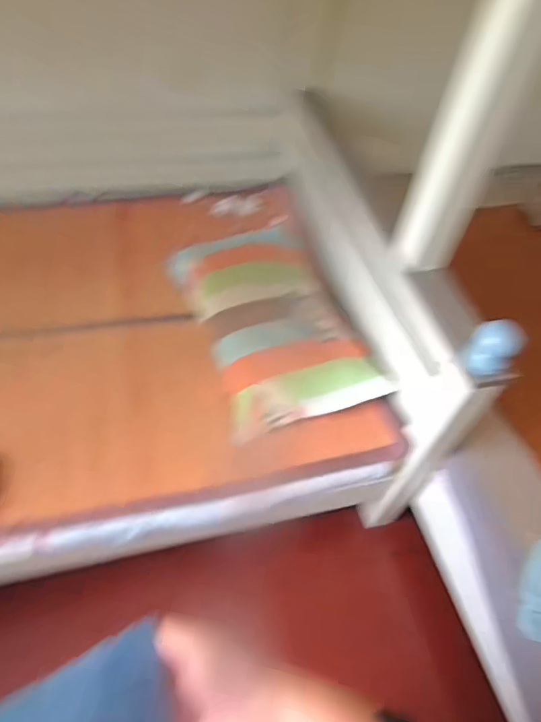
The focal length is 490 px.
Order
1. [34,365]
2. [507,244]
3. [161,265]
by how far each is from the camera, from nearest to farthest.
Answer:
[34,365] < [161,265] < [507,244]

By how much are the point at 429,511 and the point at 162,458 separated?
705mm

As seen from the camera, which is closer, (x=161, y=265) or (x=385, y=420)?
(x=385, y=420)

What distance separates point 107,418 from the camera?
120.6cm

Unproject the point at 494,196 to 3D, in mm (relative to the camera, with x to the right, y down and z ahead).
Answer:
(1083, -794, 2369)

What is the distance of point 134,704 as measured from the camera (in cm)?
32.5

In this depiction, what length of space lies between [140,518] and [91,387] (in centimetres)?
35.8

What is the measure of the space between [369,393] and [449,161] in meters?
0.549

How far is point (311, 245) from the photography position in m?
1.502

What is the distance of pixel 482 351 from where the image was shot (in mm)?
889

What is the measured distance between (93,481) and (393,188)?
48.82 inches

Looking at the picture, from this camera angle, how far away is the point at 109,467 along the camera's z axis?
1181mm

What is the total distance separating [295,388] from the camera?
1173mm

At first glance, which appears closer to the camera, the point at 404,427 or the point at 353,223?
the point at 404,427

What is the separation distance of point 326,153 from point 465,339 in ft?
3.238

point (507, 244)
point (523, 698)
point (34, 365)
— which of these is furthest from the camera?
point (507, 244)

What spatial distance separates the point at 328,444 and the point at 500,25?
875 mm

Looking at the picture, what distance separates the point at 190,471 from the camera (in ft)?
4.061

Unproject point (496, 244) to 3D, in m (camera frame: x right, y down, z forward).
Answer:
(0.873, -0.450, 1.893)

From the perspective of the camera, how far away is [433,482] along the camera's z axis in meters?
1.258

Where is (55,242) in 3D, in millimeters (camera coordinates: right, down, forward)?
(-760, -418, 1735)

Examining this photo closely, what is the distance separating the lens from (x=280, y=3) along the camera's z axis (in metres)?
1.739
